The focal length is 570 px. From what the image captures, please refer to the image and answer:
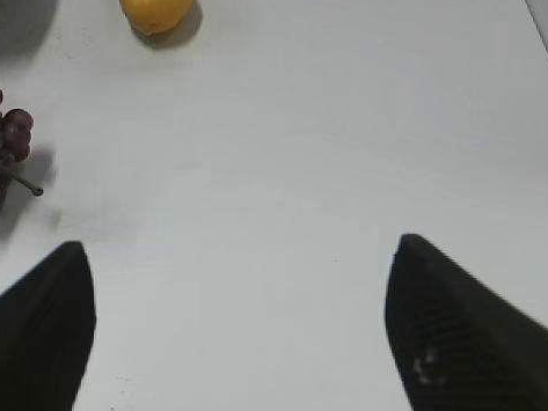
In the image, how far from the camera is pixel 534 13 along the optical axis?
1.632 feet

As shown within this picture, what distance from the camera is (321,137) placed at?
0.41 meters

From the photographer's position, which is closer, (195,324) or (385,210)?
(195,324)

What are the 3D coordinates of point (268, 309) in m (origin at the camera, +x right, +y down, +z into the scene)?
(-0.004, 0.062, 0.342)

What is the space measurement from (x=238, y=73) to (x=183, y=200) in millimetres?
123

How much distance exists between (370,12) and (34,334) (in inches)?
17.85

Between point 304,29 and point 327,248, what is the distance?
20.3 centimetres

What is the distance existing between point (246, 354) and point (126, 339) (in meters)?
0.07

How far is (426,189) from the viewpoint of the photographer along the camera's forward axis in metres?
0.39

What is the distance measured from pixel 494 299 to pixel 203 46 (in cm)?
39.5

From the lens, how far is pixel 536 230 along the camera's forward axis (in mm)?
383

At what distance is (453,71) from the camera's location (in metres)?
0.45

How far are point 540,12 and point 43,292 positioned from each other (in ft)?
1.68

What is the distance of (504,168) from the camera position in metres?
0.41

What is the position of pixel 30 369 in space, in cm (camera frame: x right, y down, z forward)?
(-3.8, 2.5, 8.9)

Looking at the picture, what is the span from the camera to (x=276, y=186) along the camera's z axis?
387 mm

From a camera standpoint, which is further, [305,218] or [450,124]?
[450,124]

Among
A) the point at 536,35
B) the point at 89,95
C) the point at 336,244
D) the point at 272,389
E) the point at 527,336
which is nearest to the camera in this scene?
the point at 527,336

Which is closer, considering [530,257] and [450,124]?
[530,257]

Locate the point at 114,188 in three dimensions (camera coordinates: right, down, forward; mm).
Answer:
(-107, -12, 378)

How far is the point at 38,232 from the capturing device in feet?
1.17

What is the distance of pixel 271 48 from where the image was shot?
455 millimetres

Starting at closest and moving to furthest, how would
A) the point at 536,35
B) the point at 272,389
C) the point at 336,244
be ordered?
the point at 272,389, the point at 336,244, the point at 536,35
